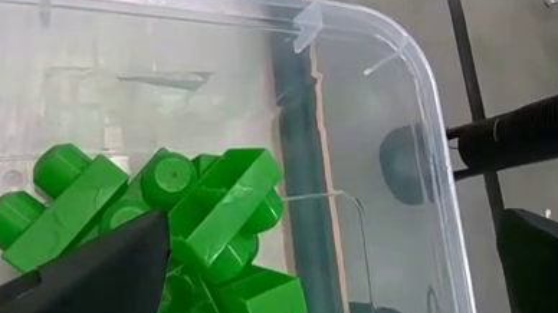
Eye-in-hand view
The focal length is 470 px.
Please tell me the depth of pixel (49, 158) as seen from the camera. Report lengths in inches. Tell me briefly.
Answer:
The distance from the camera to pixel (49, 158) is 8.9 in.
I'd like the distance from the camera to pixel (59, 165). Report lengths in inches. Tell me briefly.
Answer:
The range from the camera to pixel (59, 165) is 8.9 in.
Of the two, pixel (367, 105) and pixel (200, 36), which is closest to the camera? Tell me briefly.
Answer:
Of pixel (200, 36) and pixel (367, 105), the one nearer the lens is pixel (200, 36).
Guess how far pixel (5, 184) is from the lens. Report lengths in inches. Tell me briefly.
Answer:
The distance from the camera to pixel (5, 184) is 9.6 in.
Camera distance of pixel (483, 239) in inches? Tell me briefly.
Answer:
Seen from the camera, pixel (483, 239) lies at a depth of 61.3 in.
